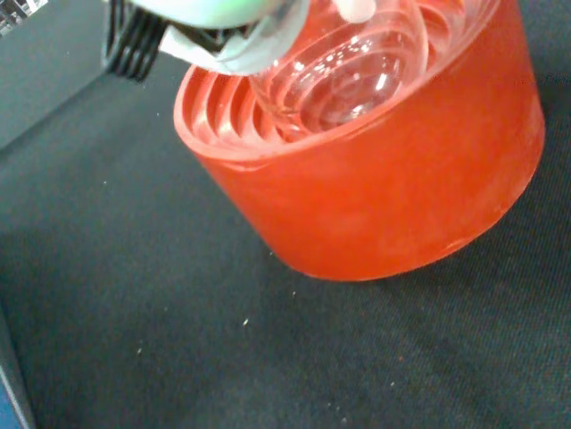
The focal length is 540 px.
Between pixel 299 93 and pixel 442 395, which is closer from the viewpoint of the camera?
pixel 442 395

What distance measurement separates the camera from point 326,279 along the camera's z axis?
157 millimetres

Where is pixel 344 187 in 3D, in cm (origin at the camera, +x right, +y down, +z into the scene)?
(1.3, -0.6, 12.4)

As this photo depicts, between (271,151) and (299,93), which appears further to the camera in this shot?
(299,93)

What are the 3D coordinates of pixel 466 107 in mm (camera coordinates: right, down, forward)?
(39, -23, 119)

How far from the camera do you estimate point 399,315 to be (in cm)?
13.8

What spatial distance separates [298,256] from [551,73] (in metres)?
0.10

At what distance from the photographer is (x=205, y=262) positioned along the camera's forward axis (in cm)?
18.7

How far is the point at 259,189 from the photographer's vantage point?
132 millimetres

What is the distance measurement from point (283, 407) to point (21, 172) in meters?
0.25

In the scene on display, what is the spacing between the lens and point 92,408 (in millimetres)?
166

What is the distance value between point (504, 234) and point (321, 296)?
0.167 feet

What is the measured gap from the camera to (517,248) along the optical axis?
13.6 cm

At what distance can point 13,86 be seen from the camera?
0.44m

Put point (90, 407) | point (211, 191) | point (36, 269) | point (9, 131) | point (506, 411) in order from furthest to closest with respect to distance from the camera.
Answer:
point (9, 131) → point (36, 269) → point (211, 191) → point (90, 407) → point (506, 411)

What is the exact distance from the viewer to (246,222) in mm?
191

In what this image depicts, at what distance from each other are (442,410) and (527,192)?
62 millimetres

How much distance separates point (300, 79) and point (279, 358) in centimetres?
7.6

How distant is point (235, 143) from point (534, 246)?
8.1 cm

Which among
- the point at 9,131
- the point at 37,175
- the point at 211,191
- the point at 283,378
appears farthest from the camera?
the point at 9,131

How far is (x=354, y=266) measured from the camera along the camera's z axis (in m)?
0.14

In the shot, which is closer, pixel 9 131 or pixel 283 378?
pixel 283 378

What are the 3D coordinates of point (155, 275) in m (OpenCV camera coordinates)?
(-0.047, 0.022, 0.195)
